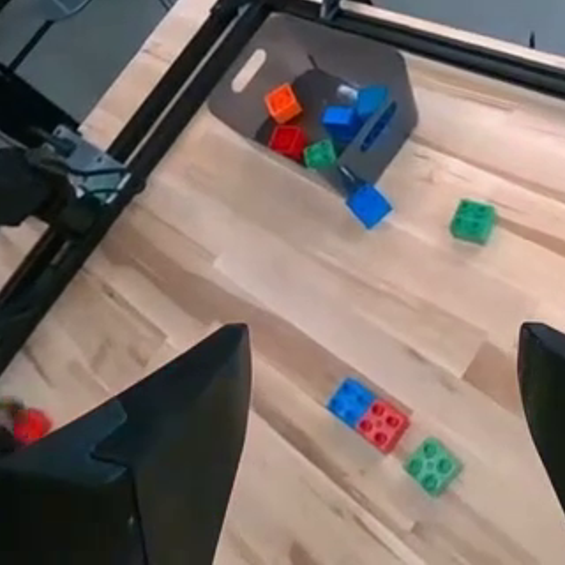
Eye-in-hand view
Determine whether the small green block @ (433, 465) is narrower than 62 mm.
=> yes
